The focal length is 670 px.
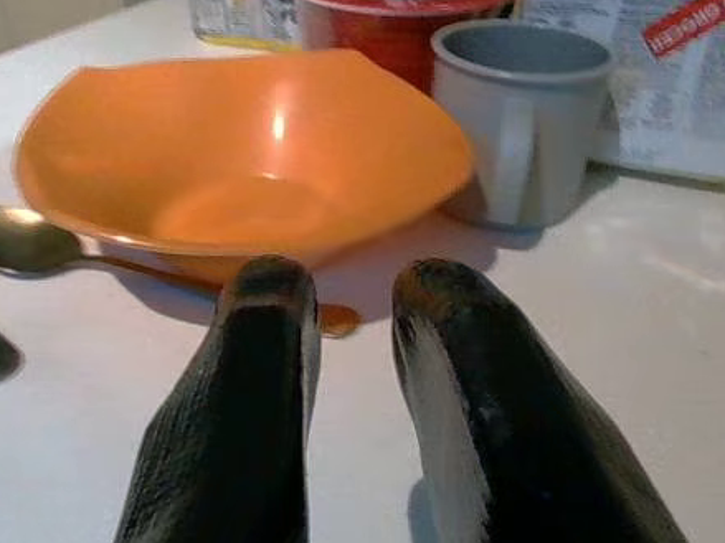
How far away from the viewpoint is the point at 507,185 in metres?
0.306

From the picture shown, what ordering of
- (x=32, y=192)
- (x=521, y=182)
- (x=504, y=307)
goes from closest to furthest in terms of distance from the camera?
(x=504, y=307), (x=32, y=192), (x=521, y=182)

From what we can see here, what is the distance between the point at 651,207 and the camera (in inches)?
13.82

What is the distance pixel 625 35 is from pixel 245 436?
0.332 meters

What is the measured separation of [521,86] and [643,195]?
0.121m

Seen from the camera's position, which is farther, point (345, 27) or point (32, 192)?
point (345, 27)

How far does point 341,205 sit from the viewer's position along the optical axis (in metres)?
0.321

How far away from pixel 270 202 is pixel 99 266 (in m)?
0.089

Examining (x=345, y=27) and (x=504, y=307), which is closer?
(x=504, y=307)

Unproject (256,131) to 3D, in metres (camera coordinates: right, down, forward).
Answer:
(-0.056, -0.074, 0.342)

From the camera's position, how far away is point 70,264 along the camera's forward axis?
283 mm

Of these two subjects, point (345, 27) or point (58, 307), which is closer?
point (58, 307)

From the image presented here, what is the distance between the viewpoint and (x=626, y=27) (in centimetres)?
33.0

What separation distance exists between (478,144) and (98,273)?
0.583ft

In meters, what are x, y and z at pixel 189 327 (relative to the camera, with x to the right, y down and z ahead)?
(-0.069, 0.022, 0.258)

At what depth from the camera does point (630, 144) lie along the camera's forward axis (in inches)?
14.17

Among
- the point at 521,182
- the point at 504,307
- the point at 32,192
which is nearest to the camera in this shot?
the point at 504,307

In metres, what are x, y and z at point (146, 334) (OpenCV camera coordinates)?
(-0.084, 0.024, 0.253)

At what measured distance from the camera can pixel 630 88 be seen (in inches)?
13.53

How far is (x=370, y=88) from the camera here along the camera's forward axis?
13.05 inches

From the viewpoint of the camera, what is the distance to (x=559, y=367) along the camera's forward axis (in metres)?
0.075

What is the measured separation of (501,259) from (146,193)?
0.170 meters

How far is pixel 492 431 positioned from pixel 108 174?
27.4 cm
